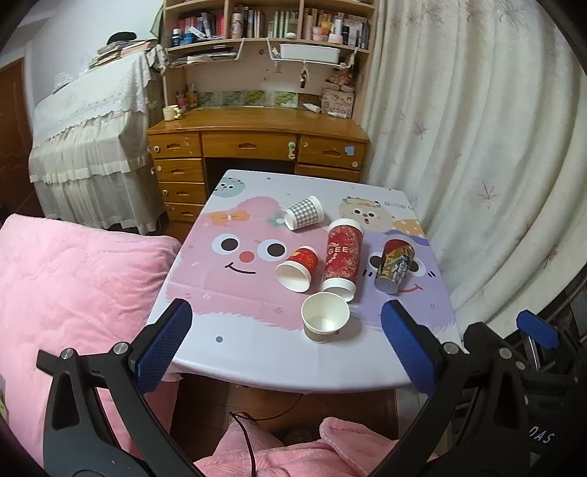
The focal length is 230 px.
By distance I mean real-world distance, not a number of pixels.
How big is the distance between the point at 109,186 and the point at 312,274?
1732 millimetres

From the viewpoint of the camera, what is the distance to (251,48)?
1.326m

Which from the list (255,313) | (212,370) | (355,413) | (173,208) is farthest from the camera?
(173,208)

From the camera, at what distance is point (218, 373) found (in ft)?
1.090

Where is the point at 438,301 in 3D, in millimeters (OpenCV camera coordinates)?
(383, 171, 470)

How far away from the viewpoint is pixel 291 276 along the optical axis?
1.572ft

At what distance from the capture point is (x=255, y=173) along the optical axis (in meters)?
0.835

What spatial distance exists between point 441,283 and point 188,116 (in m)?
1.778

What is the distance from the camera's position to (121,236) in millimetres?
689

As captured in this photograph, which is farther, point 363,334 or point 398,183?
point 398,183

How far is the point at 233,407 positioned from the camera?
773 mm

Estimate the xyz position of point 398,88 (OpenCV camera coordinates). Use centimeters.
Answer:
(50.7, -67.7, 79.8)

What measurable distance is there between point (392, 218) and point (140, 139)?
1.631 meters

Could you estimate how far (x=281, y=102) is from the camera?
1.655 m

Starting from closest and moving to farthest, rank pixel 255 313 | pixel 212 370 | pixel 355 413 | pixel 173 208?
1. pixel 212 370
2. pixel 255 313
3. pixel 355 413
4. pixel 173 208

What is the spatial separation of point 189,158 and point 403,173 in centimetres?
124.7

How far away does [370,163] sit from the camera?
47.82 inches

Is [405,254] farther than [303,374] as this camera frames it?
Yes

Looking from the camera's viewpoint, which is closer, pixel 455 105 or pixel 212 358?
pixel 212 358

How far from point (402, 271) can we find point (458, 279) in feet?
0.702

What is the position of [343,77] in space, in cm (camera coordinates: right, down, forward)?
(42.0, -122.9, 141.5)

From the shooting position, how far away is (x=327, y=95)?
1499mm

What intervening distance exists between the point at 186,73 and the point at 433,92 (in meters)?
1.871
